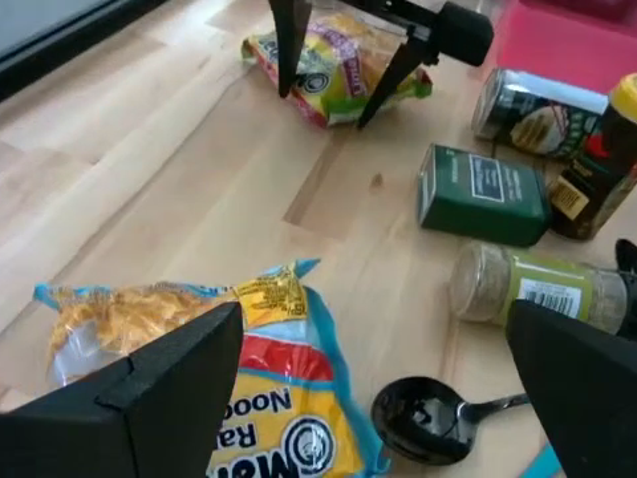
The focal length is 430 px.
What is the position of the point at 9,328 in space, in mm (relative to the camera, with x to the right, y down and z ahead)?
(-153, 45, 217)

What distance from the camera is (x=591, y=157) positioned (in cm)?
26.2

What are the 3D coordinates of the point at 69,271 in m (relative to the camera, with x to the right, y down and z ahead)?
(-0.137, 0.018, 0.241)

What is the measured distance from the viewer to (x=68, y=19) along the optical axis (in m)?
0.37

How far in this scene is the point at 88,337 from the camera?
0.18 meters

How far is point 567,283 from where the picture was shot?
0.722ft

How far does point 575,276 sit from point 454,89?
10.03 inches

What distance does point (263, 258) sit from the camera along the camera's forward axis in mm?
262

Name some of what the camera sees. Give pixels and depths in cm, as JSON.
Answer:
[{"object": "yellow-lidded jar", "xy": [627, 146], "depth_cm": 24.3}, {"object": "yellow-red noodle packet", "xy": [283, 388], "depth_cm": 17.4}, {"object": "herb shaker", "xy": [546, 292], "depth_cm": 21.9}, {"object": "green tin", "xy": [481, 197], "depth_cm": 27.3}]

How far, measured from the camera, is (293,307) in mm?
196

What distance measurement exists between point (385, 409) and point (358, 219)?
0.14 meters

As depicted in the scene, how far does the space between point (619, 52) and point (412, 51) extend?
246 mm

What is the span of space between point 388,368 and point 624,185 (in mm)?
191

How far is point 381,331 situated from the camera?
0.24 metres

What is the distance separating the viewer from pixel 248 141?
0.33 metres

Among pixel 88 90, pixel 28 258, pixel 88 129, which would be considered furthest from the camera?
pixel 88 90

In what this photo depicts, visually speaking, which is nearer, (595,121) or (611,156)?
(611,156)

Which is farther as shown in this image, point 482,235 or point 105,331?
point 482,235
